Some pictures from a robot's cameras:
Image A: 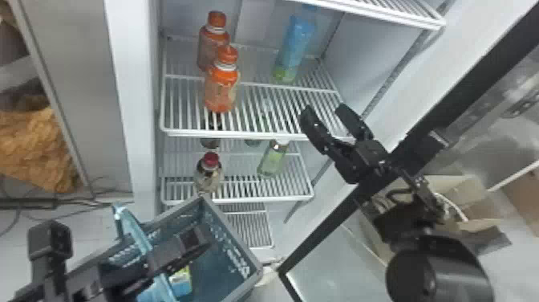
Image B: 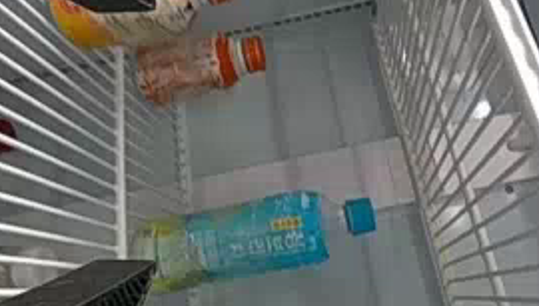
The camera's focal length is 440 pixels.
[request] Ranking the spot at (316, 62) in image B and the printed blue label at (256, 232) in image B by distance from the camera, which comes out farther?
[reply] The spot at (316, 62) in image B
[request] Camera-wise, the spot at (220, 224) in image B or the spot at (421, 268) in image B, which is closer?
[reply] The spot at (220, 224) in image B
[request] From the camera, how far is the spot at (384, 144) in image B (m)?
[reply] 0.53 meters
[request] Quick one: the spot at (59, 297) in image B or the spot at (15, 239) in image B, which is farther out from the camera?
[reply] The spot at (15, 239) in image B
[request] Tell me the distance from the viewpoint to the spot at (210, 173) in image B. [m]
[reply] 0.57 meters
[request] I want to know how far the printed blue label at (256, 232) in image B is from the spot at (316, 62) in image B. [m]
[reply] 0.30 meters
